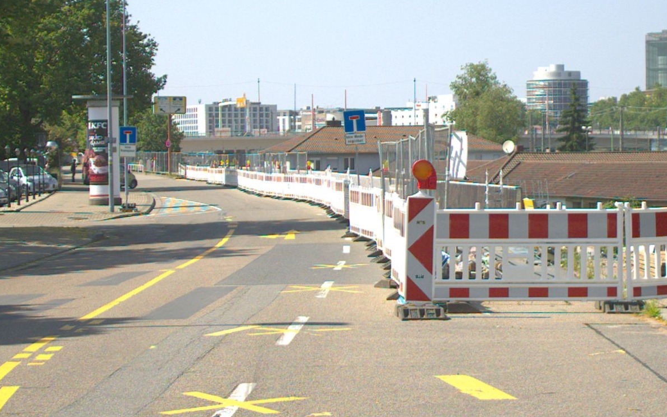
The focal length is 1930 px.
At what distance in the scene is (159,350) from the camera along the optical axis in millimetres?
15683

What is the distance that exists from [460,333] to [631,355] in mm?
2294

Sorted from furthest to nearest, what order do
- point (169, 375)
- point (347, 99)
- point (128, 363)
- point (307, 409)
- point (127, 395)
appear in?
point (347, 99) > point (128, 363) > point (169, 375) > point (127, 395) > point (307, 409)

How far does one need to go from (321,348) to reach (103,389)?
305 centimetres

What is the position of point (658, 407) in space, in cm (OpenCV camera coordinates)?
(203, 123, 1198)

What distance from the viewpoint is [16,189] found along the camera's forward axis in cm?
7993

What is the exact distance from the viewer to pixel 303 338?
16698 mm

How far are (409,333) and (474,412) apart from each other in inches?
211

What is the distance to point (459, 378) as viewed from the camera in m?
13.5

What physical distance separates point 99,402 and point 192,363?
95.7 inches

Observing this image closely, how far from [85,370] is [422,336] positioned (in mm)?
3660

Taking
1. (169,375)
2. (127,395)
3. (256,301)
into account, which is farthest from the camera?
(256,301)

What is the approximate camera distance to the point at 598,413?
38.2 feet

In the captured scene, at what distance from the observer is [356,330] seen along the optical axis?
17.6 m

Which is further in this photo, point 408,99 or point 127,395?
point 408,99

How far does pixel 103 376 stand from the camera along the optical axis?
13.9 meters

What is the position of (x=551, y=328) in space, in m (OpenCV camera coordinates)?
(2.00, 1.10, 17.63)

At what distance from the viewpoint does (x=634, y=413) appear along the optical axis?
11.7 metres

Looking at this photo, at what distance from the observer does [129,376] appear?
13.9 meters

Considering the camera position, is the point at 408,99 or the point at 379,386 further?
the point at 408,99

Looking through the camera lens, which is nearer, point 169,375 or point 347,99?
point 169,375

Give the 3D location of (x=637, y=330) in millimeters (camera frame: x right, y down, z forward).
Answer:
(2776, 1106, 17551)

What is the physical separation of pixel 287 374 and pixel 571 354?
2650 millimetres
